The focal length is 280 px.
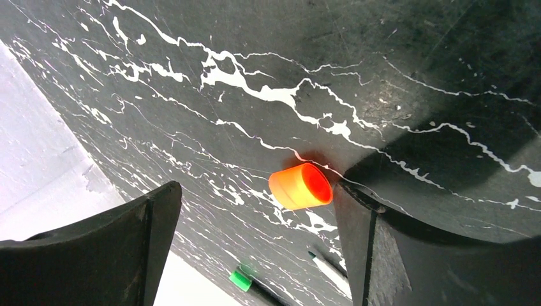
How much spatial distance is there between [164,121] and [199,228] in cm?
22.7

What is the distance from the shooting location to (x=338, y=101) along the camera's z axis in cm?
11.4

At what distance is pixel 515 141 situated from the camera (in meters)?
0.085

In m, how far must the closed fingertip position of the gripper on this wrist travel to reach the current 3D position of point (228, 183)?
0.090

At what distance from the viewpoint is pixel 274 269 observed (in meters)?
0.326

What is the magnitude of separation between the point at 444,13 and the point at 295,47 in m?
0.051

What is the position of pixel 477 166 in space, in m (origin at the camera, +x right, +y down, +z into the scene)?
(0.074, 0.004, 0.098)

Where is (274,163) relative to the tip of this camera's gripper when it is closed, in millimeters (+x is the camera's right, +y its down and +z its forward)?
(10, -13, 24)

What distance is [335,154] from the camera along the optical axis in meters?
0.136

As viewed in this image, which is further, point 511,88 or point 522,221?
point 522,221

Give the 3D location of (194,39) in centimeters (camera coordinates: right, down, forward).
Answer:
(-3.8, -5.9, 13.9)

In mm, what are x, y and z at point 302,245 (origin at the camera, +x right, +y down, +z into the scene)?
(26, 76, 234)

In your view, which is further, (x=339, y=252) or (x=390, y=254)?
(x=339, y=252)

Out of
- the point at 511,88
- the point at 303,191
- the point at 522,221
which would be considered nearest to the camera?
the point at 511,88

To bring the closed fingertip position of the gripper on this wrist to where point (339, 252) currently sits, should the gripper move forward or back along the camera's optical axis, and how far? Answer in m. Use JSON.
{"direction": "forward", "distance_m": 0.053}

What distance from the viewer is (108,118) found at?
310 millimetres

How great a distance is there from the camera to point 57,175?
0.510 metres

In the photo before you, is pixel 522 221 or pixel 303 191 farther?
pixel 303 191

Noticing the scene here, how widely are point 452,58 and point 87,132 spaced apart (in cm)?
47.2

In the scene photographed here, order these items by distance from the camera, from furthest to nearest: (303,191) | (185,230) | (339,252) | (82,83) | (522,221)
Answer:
(185,230) → (82,83) → (339,252) → (303,191) → (522,221)

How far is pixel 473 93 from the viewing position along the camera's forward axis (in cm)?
8.3

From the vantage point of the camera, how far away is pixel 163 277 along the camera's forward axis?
0.780 metres

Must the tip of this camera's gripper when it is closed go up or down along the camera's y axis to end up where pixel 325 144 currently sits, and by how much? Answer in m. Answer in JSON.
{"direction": "up", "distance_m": 0.023}

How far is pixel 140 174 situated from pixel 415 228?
15.33 inches

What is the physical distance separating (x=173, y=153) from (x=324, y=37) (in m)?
0.204

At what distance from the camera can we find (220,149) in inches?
7.97

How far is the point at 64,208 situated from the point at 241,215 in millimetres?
484
